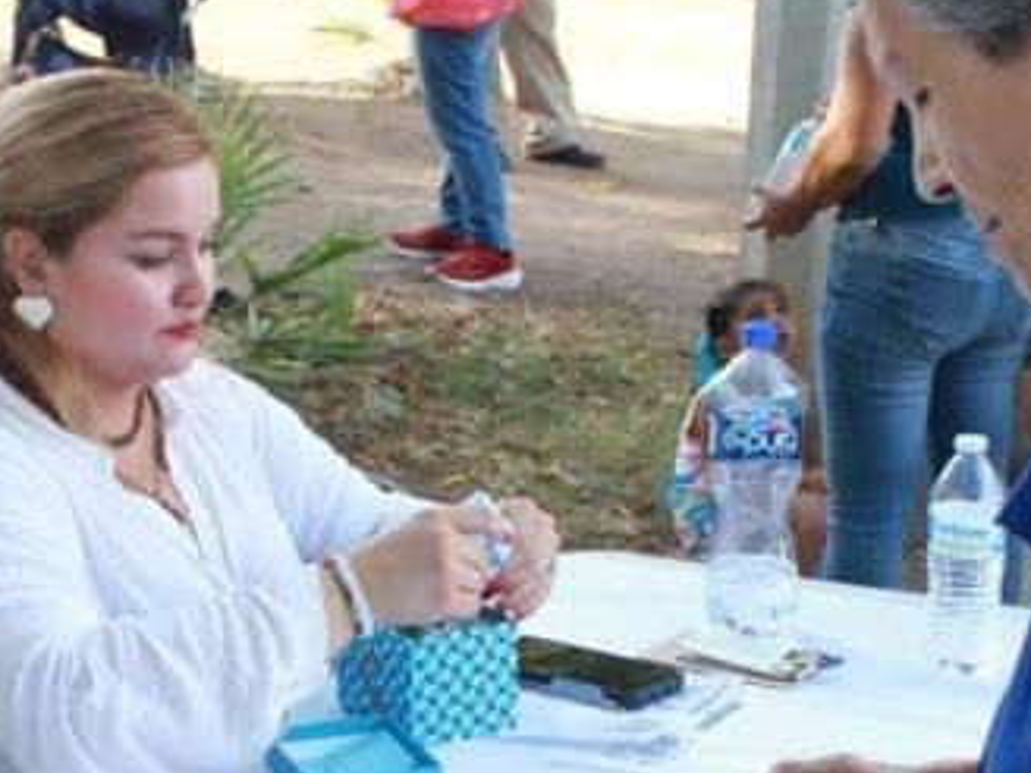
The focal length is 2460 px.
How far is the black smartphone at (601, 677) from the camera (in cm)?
279.1
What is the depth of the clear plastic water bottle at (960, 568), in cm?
296.9
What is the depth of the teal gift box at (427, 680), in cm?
261.5
